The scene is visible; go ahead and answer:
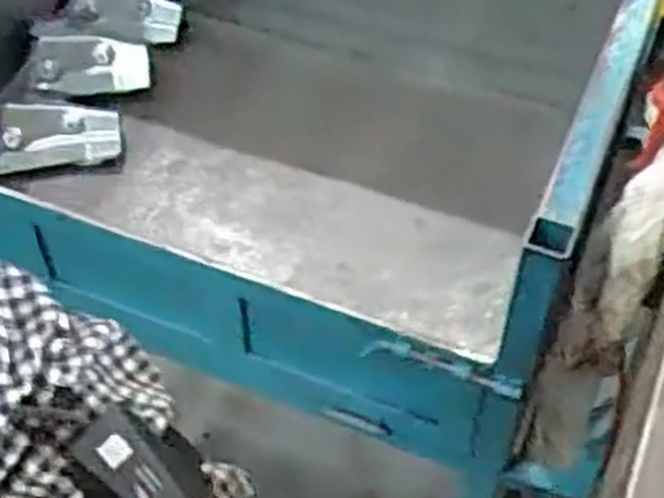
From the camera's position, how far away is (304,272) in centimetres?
135.3

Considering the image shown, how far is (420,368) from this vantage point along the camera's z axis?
1000 mm

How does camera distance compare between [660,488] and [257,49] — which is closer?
[660,488]

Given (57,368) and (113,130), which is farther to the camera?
(113,130)

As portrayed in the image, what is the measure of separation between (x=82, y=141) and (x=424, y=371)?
0.66 meters

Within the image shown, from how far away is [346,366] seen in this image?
1054 millimetres

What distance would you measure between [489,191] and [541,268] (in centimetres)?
62.4

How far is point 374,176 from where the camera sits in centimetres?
147.8

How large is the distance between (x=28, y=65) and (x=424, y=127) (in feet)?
2.07

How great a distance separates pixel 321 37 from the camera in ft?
4.99

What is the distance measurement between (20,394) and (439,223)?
3.200 feet

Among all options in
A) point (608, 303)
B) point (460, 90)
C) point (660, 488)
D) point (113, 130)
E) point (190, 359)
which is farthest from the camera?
point (460, 90)

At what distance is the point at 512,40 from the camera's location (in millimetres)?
1461

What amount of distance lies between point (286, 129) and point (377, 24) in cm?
21.5

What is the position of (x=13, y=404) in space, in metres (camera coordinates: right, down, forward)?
(-0.132, 0.064, 0.385)

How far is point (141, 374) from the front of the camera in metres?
0.46

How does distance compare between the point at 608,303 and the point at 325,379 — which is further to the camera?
the point at 325,379

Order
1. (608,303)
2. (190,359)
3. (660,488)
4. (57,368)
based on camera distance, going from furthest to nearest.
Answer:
(190,359), (608,303), (660,488), (57,368)

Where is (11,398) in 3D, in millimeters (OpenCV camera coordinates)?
(-133, 62, 385)

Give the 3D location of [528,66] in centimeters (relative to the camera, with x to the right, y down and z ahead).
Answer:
(30.5, -28.3, 147.7)

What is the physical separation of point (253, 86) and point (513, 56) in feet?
1.35

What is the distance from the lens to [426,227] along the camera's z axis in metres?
1.32

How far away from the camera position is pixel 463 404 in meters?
1.02
